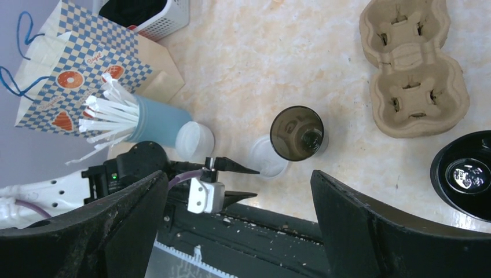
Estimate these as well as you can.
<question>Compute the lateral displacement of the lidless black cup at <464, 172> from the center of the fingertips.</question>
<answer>right 28.7 cm</answer>
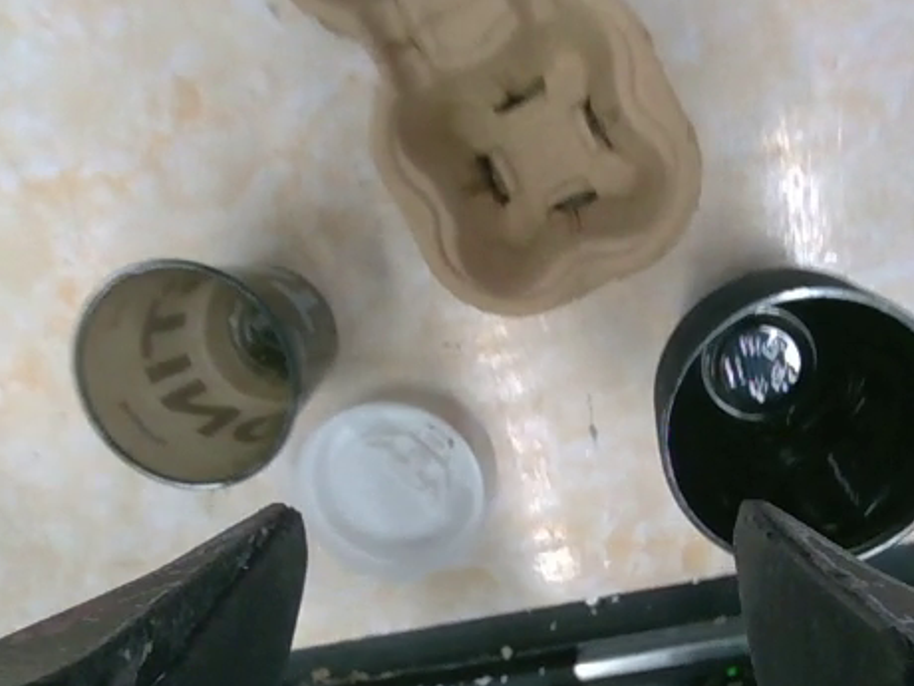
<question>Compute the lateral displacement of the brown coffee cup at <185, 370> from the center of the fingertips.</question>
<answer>left 15.5 cm</answer>
